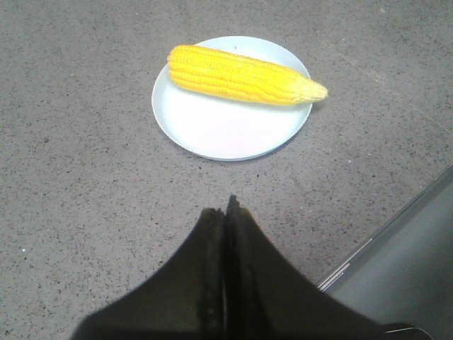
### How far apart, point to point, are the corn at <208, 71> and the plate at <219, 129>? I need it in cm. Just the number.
6.4

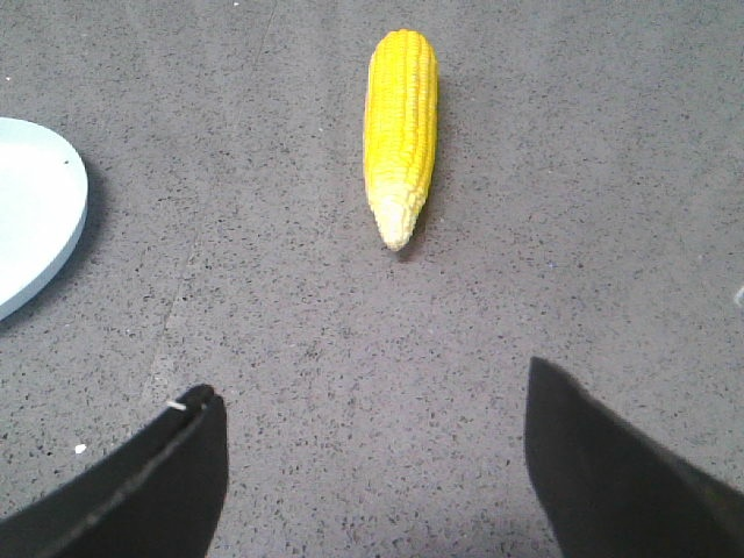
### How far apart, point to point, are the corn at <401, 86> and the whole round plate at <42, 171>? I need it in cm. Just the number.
24.5

